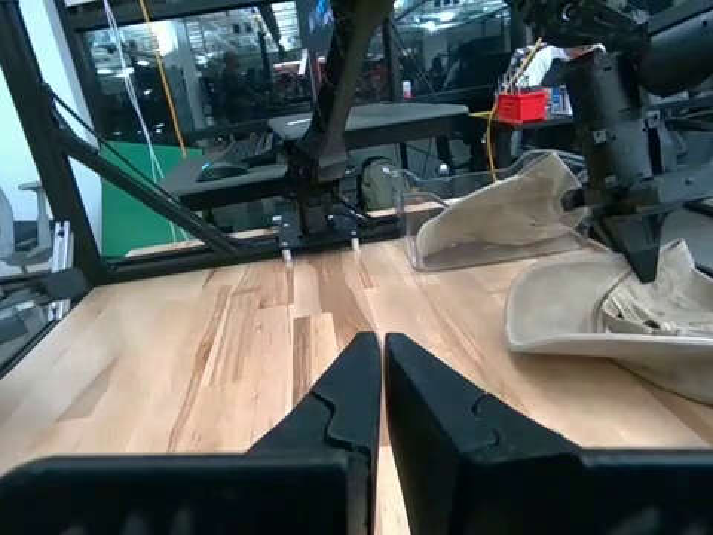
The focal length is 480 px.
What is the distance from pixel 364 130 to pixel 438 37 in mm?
2706

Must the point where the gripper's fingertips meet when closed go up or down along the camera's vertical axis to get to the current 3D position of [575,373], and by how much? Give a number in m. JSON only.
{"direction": "down", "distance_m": 0.067}

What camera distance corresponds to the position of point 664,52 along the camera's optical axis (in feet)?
1.280

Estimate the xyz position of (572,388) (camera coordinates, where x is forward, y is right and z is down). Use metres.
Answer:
(0.379, 0.168, 0.094)

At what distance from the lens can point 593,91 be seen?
417 millimetres

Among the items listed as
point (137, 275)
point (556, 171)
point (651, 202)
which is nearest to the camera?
point (651, 202)

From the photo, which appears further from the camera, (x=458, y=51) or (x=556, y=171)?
(x=458, y=51)

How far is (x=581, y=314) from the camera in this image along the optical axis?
450 millimetres

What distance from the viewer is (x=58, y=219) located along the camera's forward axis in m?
0.690

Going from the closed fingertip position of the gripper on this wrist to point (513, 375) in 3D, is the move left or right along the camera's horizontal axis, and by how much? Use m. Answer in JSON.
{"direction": "right", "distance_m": 0.123}

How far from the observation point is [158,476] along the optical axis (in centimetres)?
3.3

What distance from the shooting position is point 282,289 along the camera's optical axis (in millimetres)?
643

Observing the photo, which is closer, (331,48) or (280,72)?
(331,48)

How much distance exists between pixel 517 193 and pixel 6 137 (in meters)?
3.483

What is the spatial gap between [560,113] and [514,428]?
2.763 m

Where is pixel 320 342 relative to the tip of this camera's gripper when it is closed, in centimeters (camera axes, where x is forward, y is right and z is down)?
(38.8, -4.5, 5.9)

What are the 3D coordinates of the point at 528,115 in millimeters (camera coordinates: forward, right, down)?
(2483, 873, -778)

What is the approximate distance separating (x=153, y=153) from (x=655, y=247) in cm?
355.0

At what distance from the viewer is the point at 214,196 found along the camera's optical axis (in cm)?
110.7

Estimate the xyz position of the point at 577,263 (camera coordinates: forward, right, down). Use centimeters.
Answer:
(46.1, 20.8, -0.4)

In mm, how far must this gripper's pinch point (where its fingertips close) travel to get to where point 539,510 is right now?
67

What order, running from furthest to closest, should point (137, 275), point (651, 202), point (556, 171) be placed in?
point (137, 275)
point (556, 171)
point (651, 202)

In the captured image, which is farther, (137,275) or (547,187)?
(137,275)

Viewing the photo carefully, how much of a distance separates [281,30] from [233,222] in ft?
9.298

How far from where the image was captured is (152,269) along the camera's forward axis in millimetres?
753

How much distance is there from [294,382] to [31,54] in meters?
0.579

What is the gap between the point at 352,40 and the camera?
591 millimetres
